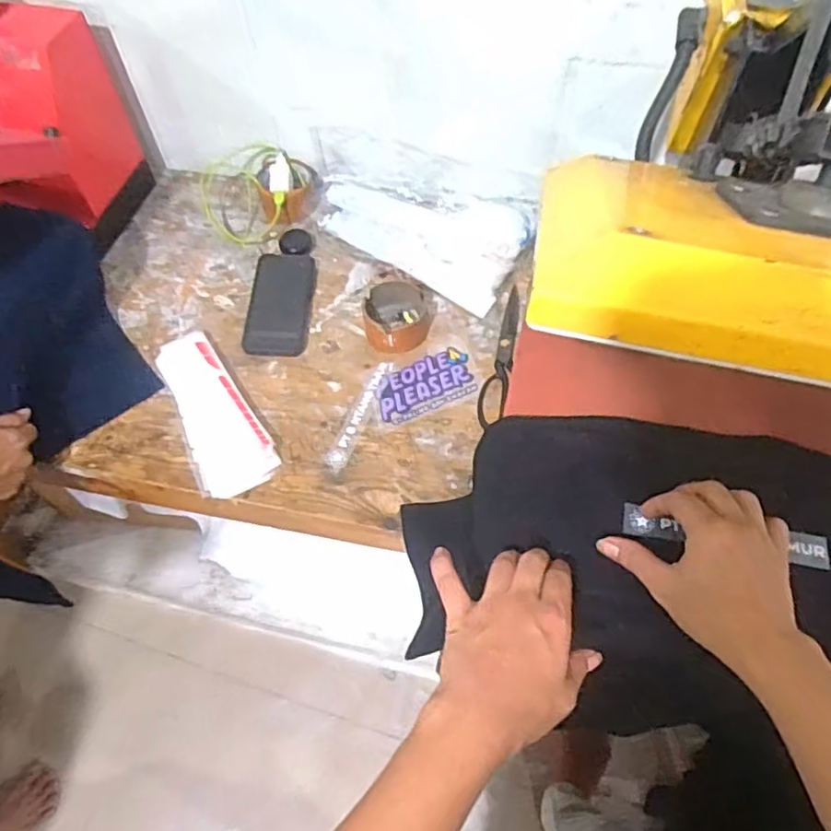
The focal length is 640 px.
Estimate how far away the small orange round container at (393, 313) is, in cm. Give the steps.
Edge pixels: (397, 280), (397, 354)
Real size across the line of sight ≈ 9.6 cm
Size in the image = 354 - 280 = 74 px
Depth = focal length * real size / size in the image = 640 * 9.6 / 74 = 83.0 cm
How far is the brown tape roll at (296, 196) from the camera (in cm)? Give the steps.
Edge pixels: (287, 156), (287, 225)
Real size across the line of sight ≈ 10.3 cm
Size in the image = 225 - 156 = 69 px
Depth = focal length * real size / size in the image = 640 * 10.3 / 69 = 95.5 cm
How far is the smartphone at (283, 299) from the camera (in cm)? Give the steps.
Edge pixels: (287, 254), (272, 356)
Real size across the line of sight ≈ 14.2 cm
Size in the image = sqrt((287 - 272)^2 + (356 - 254)^2) = 103 px
Depth = focal length * real size / size in the image = 640 * 14.2 / 103 = 88.2 cm
